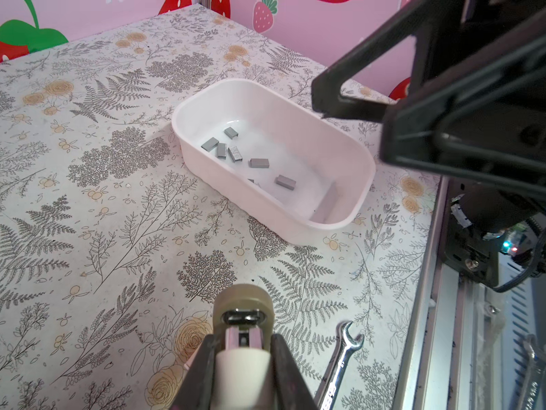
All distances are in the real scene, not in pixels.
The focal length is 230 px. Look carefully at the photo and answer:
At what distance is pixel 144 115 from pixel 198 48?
25.0 cm

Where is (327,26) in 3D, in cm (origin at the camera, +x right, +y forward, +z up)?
(12.7, 59.8, 40.5)

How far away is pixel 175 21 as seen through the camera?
21.87 inches

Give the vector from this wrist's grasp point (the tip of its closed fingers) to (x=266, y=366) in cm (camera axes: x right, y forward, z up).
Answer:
(1.0, -1.5, 0.4)

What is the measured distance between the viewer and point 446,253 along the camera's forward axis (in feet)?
1.098

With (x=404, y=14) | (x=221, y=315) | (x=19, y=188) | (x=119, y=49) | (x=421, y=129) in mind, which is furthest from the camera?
(x=119, y=49)

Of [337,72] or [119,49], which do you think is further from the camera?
[119,49]

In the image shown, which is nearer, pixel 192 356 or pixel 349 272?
pixel 192 356

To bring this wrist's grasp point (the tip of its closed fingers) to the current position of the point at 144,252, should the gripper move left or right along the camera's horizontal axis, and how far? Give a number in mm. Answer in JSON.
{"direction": "left", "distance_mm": 131}

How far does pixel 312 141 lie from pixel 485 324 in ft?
0.975

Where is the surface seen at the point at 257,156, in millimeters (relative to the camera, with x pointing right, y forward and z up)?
(-26, 360, 69)

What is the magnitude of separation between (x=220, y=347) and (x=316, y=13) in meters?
0.713

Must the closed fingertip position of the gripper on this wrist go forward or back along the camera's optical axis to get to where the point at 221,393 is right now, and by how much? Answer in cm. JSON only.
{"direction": "back", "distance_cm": 2.3}

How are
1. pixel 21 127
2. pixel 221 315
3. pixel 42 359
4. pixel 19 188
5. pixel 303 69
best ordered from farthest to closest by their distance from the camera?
pixel 303 69
pixel 21 127
pixel 19 188
pixel 42 359
pixel 221 315

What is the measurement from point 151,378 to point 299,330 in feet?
0.476

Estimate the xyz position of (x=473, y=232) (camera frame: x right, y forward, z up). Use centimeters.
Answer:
(27.9, 36.0, -3.7)

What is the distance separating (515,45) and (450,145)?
0.023 metres

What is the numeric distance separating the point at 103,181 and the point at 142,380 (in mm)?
220

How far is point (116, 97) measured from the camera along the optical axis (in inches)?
14.22

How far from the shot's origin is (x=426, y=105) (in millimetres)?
69

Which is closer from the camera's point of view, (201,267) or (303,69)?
(201,267)

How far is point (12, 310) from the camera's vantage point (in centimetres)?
17.8

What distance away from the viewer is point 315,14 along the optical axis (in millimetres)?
595

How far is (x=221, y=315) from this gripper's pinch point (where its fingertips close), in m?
0.015

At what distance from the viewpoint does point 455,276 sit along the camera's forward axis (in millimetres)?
329

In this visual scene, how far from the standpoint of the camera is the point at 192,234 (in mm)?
264

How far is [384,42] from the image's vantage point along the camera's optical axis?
0.393 feet
